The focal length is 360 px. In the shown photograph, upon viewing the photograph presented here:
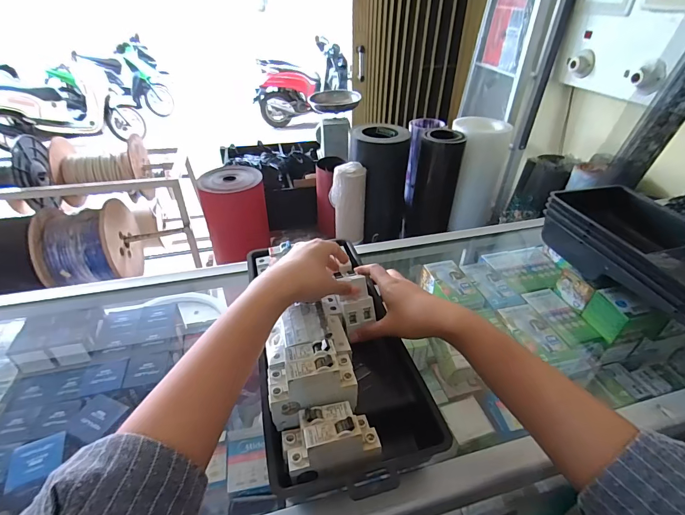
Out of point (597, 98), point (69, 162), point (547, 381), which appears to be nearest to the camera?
point (547, 381)

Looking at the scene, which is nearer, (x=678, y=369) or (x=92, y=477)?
(x=92, y=477)

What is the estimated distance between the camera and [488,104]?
6.261 ft

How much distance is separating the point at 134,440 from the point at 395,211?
138.5 centimetres

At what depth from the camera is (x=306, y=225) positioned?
1.910 meters

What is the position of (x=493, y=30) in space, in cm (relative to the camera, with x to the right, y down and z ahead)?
(76.8, -115.0, 180.0)

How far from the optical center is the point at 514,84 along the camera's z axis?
5.527 feet

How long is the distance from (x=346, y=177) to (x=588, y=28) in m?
1.202

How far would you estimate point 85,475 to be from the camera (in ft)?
0.629

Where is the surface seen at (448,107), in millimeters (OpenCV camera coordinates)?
(759, -1073, 2550)

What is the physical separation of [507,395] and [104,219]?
1.392 metres

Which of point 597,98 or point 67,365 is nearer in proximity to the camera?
point 67,365

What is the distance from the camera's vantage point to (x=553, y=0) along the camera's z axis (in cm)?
152.3

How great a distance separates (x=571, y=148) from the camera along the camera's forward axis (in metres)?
1.678

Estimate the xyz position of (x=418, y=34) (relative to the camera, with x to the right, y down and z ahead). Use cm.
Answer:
(47.4, -138.7, 221.2)

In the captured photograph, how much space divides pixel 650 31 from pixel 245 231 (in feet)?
5.314

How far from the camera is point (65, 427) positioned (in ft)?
1.408

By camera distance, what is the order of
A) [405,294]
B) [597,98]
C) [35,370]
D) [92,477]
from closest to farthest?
[92,477] < [405,294] < [35,370] < [597,98]

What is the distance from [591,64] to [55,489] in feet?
6.460

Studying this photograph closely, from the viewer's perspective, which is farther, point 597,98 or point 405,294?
point 597,98

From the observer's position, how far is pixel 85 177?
1.365 meters

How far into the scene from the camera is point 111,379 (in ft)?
1.535

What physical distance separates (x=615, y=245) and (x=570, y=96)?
1522mm
